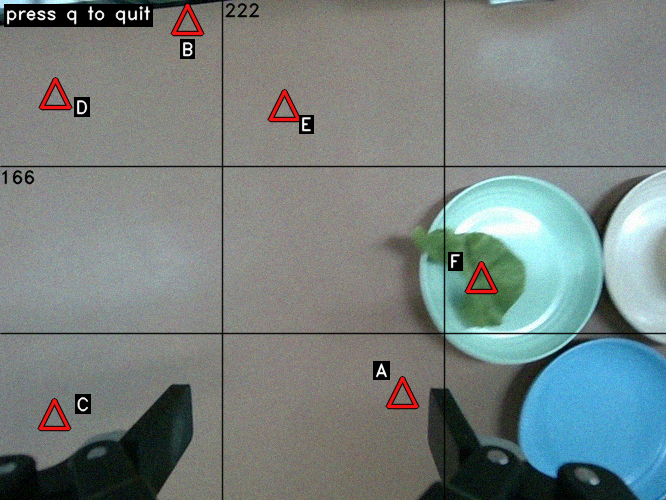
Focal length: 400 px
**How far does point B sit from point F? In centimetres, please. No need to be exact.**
around 41 cm

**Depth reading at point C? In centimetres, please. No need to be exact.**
around 42 cm

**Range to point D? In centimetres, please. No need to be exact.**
around 42 cm

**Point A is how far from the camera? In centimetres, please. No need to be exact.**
around 44 cm

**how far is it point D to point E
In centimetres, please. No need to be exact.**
around 24 cm

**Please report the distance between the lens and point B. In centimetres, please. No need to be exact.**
around 42 cm

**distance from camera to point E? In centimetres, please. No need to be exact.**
around 43 cm

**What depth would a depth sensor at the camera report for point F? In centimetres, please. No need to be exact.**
around 43 cm

